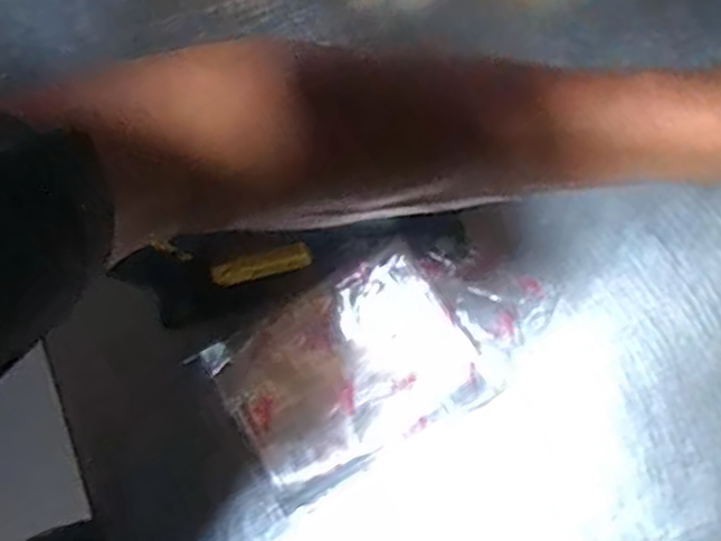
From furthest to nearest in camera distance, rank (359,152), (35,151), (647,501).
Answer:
(647,501) > (359,152) > (35,151)

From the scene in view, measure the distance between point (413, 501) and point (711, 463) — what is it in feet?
0.637

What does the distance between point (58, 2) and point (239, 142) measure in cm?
42.0

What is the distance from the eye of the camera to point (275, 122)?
0.918ft

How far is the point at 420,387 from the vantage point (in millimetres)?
527

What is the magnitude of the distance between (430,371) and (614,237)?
15.7cm

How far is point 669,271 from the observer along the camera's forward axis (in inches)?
21.18

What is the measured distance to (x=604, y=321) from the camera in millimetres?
535

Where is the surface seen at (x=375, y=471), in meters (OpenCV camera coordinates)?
(0.010, 0.130, 0.524)

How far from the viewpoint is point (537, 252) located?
54.5 centimetres

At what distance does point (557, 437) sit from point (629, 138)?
295mm

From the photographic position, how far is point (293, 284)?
0.545 m

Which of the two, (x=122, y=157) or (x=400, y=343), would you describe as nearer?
(x=122, y=157)

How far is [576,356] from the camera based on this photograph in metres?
0.532

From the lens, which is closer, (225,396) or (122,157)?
(122,157)

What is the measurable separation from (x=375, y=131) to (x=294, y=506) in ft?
1.042

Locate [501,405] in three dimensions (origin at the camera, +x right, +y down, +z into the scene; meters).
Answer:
(0.093, 0.088, 0.526)

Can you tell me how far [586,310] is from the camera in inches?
21.17

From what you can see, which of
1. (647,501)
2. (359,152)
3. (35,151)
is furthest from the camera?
(647,501)

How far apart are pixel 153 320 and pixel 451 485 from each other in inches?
9.06

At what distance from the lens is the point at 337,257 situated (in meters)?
0.534

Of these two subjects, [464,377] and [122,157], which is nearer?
[122,157]

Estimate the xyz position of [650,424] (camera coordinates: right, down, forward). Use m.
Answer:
(0.190, 0.100, 0.525)
